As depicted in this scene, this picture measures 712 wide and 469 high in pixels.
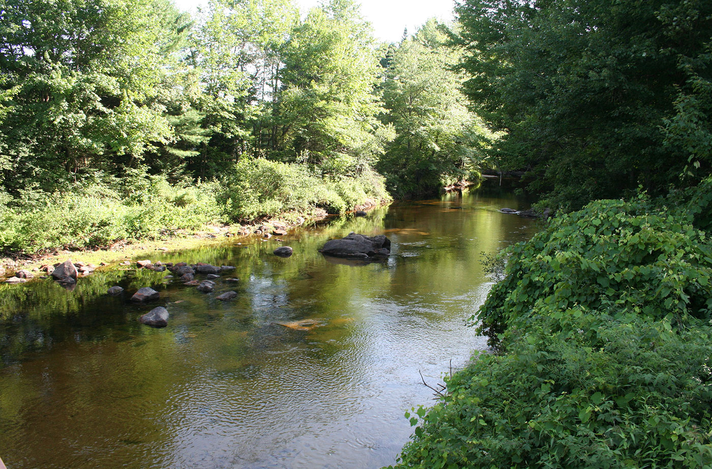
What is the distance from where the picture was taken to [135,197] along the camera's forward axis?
20.2m

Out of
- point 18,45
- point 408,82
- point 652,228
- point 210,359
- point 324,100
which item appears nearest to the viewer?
point 652,228

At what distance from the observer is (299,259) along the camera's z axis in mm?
16250

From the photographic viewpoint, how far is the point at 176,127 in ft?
81.3

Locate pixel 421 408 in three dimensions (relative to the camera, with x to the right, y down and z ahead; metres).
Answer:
(0.58, 1.55, 3.97)

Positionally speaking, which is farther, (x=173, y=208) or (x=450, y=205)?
(x=450, y=205)

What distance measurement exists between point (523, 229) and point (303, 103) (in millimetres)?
15359

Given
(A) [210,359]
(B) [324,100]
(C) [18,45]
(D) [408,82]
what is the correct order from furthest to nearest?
(D) [408,82], (B) [324,100], (C) [18,45], (A) [210,359]

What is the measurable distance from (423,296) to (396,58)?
3338cm

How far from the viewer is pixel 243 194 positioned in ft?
74.8

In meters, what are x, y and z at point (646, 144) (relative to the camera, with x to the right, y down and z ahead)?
(5.60, -1.73, 8.61)

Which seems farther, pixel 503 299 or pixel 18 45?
pixel 18 45

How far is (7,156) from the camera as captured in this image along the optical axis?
16312 mm

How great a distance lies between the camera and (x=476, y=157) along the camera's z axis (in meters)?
37.6

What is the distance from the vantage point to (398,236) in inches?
817

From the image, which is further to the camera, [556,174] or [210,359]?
[556,174]

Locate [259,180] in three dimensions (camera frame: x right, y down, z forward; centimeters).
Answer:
(-507, -281, 2338)

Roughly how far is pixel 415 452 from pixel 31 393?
643cm

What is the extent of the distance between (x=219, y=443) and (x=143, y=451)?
0.93 m

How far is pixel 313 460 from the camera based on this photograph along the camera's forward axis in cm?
539

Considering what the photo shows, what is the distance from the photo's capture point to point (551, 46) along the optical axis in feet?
32.8

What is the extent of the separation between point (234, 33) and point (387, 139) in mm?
12783

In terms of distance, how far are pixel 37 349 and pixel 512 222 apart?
834 inches
